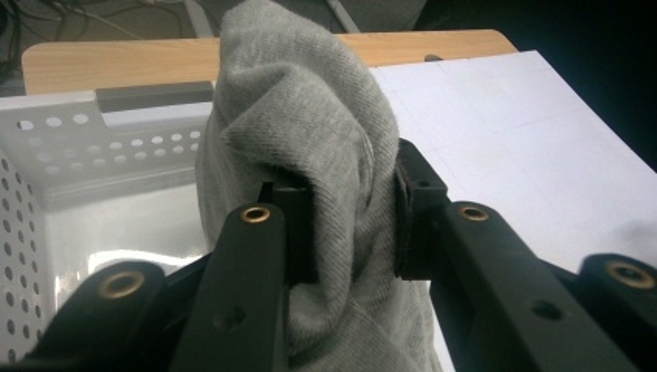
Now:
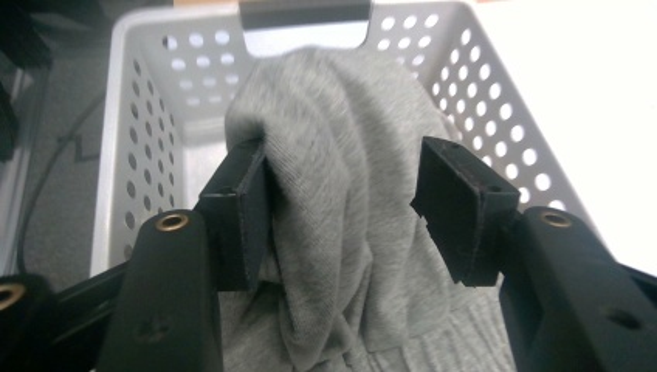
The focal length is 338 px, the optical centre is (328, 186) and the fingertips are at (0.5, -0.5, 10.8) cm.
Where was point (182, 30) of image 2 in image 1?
[37, 114]
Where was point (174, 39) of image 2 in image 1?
[29, 122]
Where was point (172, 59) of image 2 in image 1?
[29, 138]
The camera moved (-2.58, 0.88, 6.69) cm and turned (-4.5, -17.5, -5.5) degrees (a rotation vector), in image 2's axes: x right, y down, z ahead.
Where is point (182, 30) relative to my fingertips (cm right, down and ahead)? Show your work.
In image 1: (37, 114)
Lens distortion: small
Corrected for the turn = (37, 114) rotated by (4.5, 17.5, 5.5) degrees = (187, 82)
Shift in y = 82 - 30 = 52 px
Pixels from centre = 82 - 186 = -104 px
Depth = (focal length * move down - pixels from centre * move ahead) / shift = (338 * 0.88 - (-104) * 6.69) / 52 = (297.44 - (-695.76)) / 52 = 993.2 / 52 = 19.1 cm
Right of the camera ≈ -8.4 cm
Down from the camera ≈ -8.9 cm
From the fingertips = (right, down, depth) - fingertips = (-8.4, -8.9, 19.1) - (0.5, -0.5, 10.8) = (-8.9, -8.4, 8.3) cm
Is that point where the fingertips would close? no
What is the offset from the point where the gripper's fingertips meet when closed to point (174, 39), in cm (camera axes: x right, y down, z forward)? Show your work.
In image 1: (29, 122)
Lens distortion: small
Corrected for the turn = (29, 122) rotated by (4.5, 17.5, 5.5) degrees = (181, 89)
Shift in y = 89 - 39 = 50 px
Pixels from centre = 89 - 186 = -97 px
Depth = (focal length * move down - pixels from centre * move ahead) / shift = (338 * 0.88 - (-97) * 6.69) / 50 = (297.44 - (-648.93)) / 50 = 946.37 / 50 = 18.9 cm
Right of the camera = (x - centre x) * depth / focal length = (174 - 328) * 18.9 / 338 = -8.6 cm
Down from the camera = (y - centre y) * depth / focal length = (39 - 186) * 18.9 / 338 = -8.2 cm
From the fingertips = (right, down, depth) - fingertips = (-8.6, -8.2, 18.9) - (0.5, -0.5, 10.8) = (-9.1, -7.7, 8.1) cm
Is that point where the fingertips would close? no
